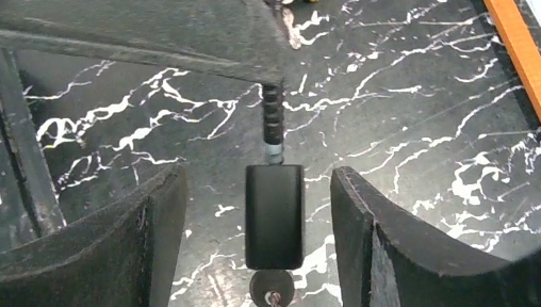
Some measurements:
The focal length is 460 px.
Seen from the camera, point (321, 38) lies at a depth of 16 inches.
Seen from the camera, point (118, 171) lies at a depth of 16 inches.
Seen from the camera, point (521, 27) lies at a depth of 14 inches.
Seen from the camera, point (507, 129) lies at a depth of 15 inches.
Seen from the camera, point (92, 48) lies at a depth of 4 inches.
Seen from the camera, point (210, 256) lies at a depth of 15 inches.
